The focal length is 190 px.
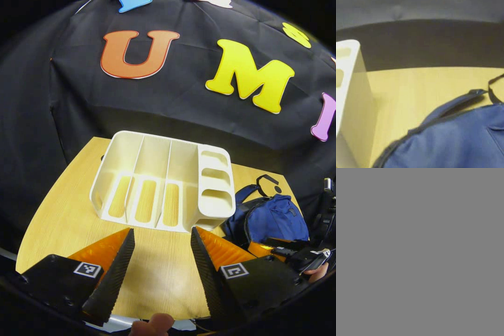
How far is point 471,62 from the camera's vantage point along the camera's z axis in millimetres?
651

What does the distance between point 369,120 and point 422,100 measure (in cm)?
17.5

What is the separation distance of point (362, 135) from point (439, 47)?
1.380 ft

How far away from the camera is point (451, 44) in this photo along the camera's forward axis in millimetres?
608

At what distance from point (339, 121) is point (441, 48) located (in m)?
0.471

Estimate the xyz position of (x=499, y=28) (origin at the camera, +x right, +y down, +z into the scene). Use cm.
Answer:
(24.9, -21.7, 54.4)

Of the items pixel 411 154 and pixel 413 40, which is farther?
pixel 413 40

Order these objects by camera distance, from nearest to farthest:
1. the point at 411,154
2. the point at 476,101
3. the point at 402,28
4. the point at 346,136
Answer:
the point at 346,136 → the point at 411,154 → the point at 476,101 → the point at 402,28

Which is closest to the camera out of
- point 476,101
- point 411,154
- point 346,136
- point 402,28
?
point 346,136

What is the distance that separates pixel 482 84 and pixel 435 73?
0.508 ft

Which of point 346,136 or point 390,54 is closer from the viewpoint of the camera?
point 346,136

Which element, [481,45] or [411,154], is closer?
[411,154]

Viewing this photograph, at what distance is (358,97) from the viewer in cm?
32.1

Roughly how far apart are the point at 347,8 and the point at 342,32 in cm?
10.0

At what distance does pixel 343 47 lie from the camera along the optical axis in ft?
1.285

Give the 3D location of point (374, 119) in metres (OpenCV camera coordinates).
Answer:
(-0.105, 0.091, 0.430)

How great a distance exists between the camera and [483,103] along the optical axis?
1.592 ft

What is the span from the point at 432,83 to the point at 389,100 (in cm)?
14.2

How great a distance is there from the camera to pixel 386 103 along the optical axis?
1.678 ft

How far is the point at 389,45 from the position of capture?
0.620m

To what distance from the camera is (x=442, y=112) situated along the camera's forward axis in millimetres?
425

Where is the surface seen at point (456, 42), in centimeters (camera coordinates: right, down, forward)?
(11.8, -15.7, 60.1)

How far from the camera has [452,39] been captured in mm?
592
